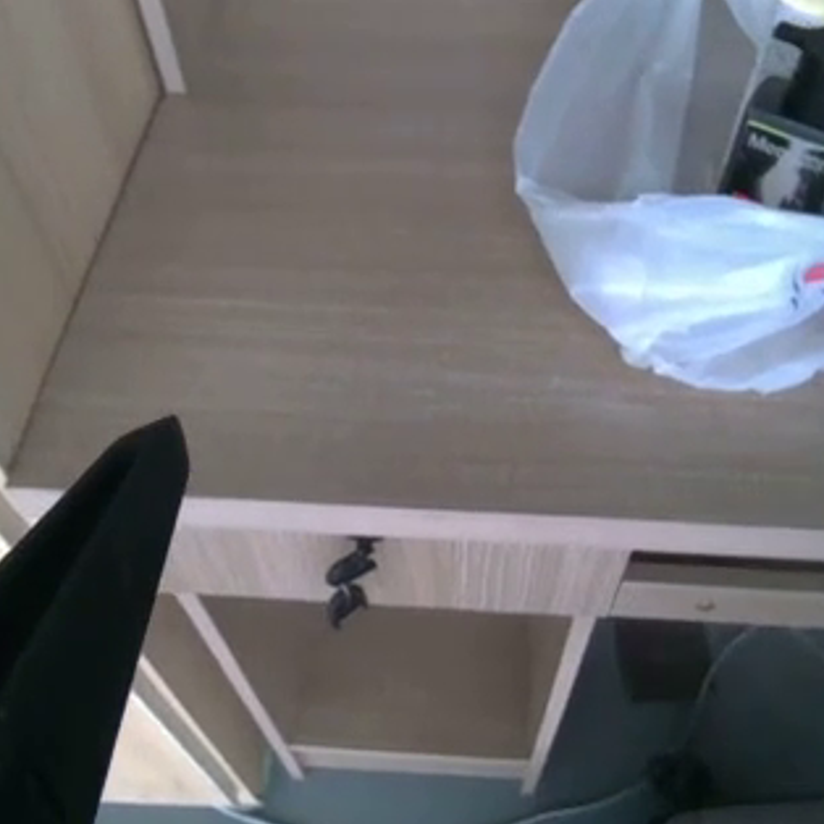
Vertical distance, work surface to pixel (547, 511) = 0.0 inches
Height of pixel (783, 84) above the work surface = 4.4 inches
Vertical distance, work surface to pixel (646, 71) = 1.2 inches
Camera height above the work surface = 14.3 inches
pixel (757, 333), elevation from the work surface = 1.6 inches
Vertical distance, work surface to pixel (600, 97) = 1.3 inches
